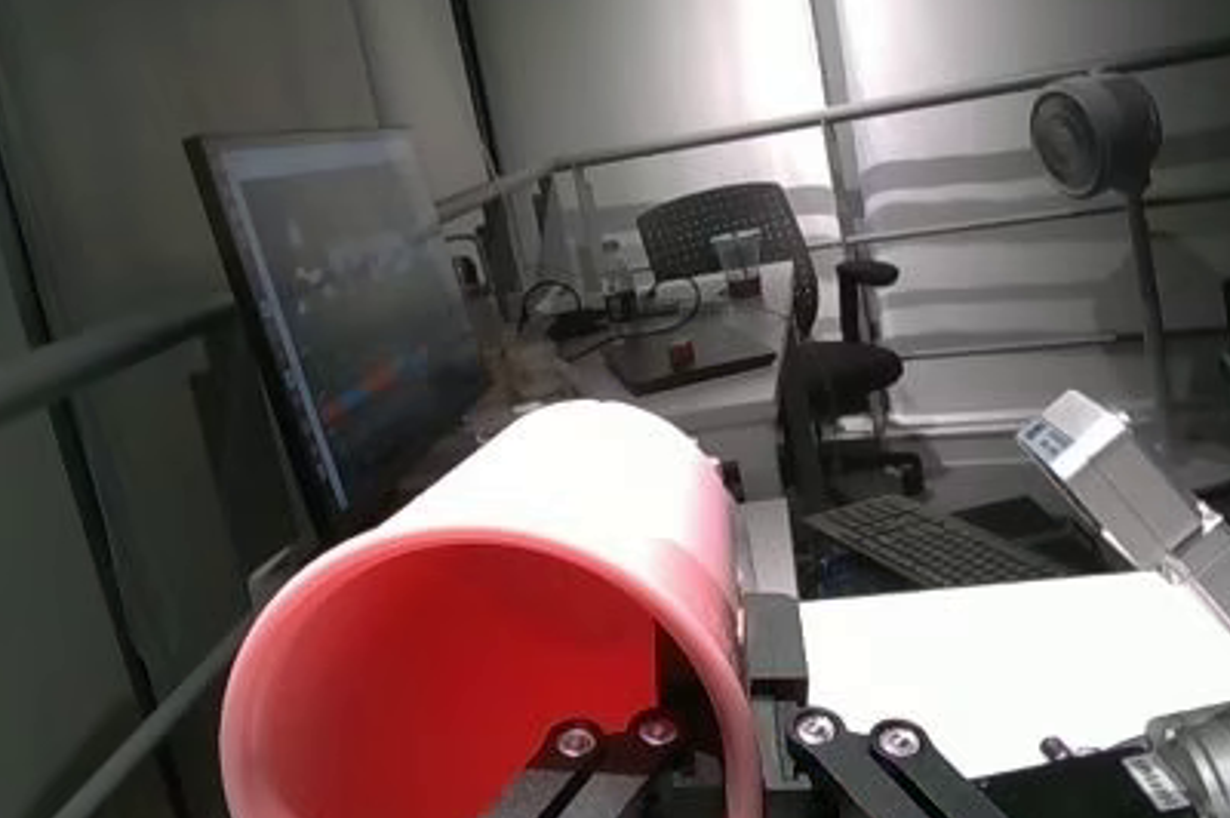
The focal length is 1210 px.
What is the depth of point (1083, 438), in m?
0.333
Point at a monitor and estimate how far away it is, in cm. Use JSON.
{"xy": [336, 324], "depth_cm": 117.1}
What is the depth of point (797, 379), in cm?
206.4
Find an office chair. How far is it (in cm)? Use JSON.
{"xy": [841, 376], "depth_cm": 297.0}
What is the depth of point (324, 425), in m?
1.083
